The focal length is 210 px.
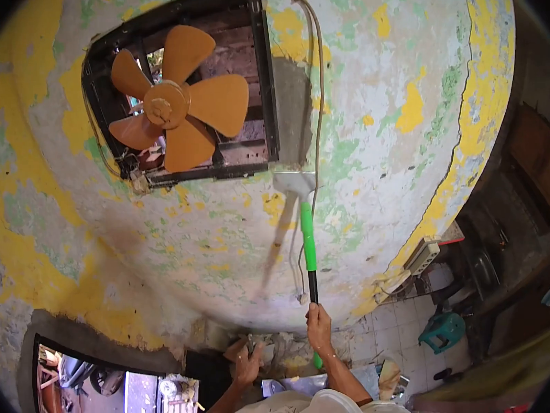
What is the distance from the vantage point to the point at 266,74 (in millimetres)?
299

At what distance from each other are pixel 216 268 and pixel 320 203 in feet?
1.621

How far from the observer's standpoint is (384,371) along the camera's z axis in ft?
4.757

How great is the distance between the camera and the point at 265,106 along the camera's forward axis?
0.348 m

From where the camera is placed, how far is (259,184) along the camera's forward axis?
49.6 centimetres

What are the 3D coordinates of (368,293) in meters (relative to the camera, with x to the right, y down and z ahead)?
(0.536, 0.494, 1.060)

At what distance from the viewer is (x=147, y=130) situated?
368 mm

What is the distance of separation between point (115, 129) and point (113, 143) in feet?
0.169

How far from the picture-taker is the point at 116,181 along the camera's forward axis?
0.451 metres

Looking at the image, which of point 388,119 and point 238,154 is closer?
point 388,119

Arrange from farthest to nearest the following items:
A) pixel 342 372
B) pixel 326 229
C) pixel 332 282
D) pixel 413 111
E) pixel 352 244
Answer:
pixel 332 282
pixel 352 244
pixel 326 229
pixel 342 372
pixel 413 111

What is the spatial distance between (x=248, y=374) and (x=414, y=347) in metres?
2.242

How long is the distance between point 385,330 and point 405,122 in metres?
2.286

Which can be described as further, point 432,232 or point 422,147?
point 432,232

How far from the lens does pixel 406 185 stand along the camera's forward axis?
1.642 ft

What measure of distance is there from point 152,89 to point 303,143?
1.017 ft

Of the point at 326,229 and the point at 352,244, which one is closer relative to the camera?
the point at 326,229

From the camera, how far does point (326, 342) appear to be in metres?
0.481

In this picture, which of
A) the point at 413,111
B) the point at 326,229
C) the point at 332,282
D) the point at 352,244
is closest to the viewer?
the point at 413,111

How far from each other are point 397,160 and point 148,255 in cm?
89.5

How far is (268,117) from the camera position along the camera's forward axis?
36.1cm

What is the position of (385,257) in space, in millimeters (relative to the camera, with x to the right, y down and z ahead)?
(456, 208, 774)

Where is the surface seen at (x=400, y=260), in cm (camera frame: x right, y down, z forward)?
(55.1, 23.3, 79.4)
